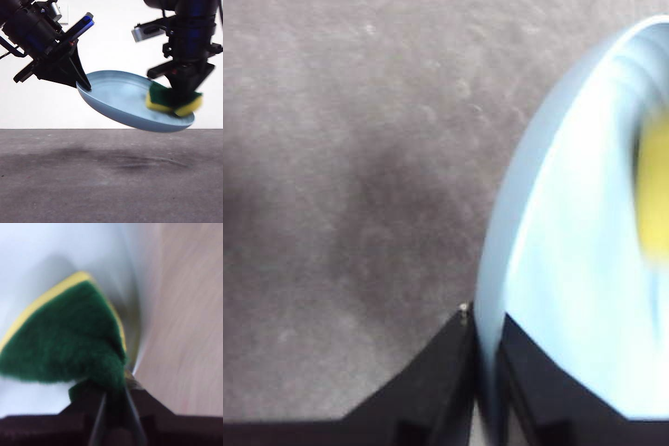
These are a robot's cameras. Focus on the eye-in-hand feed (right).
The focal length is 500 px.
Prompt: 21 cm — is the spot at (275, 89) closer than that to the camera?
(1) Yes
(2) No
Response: 2

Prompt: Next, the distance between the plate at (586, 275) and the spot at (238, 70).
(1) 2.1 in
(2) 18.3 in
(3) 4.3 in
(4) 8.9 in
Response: 4

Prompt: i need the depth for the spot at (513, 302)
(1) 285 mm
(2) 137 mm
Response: 2

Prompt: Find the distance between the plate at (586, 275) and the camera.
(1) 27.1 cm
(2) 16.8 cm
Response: 2

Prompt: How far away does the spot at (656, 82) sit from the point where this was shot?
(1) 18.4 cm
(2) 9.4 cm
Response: 1

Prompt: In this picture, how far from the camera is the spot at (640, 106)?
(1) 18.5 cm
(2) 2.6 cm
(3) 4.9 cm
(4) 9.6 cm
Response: 1

